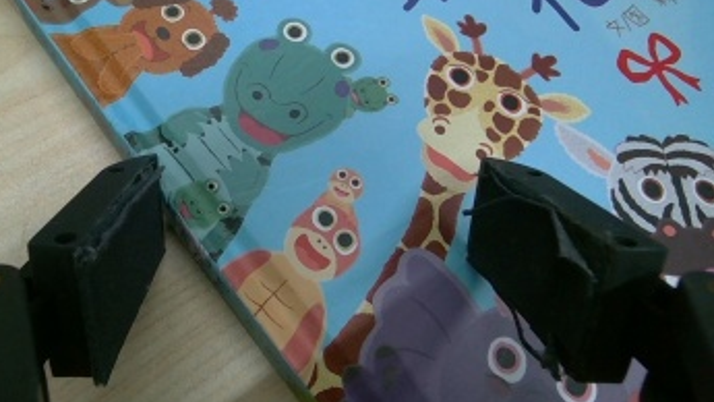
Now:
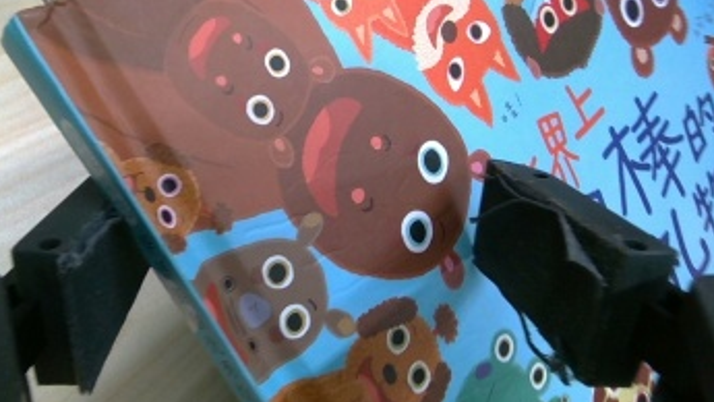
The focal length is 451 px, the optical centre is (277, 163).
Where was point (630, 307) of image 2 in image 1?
on the gripper
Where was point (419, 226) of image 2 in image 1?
moved
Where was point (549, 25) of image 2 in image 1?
out of view
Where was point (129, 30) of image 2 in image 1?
out of view
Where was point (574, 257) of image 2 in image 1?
on the gripper
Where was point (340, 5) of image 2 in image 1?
out of view
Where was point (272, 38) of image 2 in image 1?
out of view
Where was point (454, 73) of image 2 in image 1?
out of view
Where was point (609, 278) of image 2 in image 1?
on the gripper
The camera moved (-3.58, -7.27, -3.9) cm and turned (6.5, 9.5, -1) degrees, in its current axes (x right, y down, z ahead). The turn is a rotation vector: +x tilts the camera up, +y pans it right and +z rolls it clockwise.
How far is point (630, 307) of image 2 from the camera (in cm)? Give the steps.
In image 1: it moves with the camera, so can't triangulate
Depth ≈ 6.2 cm
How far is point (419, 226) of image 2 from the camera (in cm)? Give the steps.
In image 1: it moved, so can't triangulate
Depth ≈ 9.2 cm
